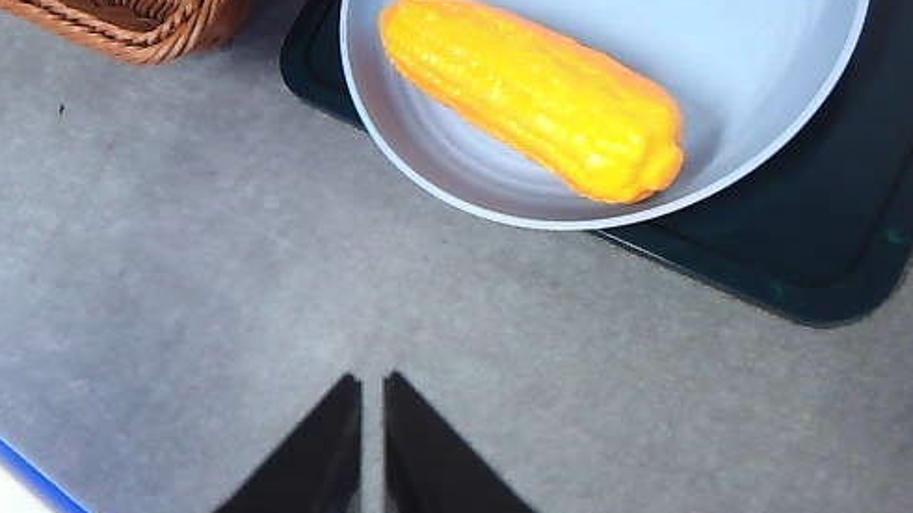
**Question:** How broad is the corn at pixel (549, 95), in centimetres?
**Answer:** 4.4 centimetres

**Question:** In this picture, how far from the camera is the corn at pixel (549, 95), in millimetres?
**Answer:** 295 millimetres

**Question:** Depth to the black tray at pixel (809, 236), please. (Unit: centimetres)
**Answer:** 29.2 centimetres

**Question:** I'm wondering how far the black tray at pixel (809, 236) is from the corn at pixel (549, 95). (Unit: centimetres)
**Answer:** 10.2 centimetres

